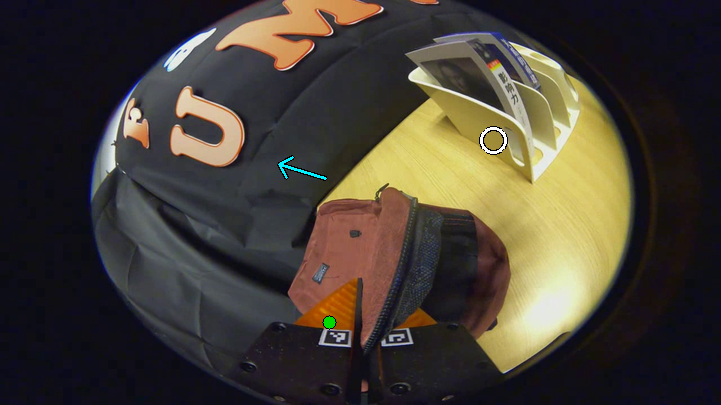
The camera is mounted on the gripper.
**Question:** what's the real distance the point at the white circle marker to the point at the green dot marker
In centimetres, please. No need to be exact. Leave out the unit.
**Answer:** 32

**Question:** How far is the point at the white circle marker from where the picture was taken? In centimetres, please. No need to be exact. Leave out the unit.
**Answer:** 21

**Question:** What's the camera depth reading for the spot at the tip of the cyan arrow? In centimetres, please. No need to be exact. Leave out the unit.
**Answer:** 53

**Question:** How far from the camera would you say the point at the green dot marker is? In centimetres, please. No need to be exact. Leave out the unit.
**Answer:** 8

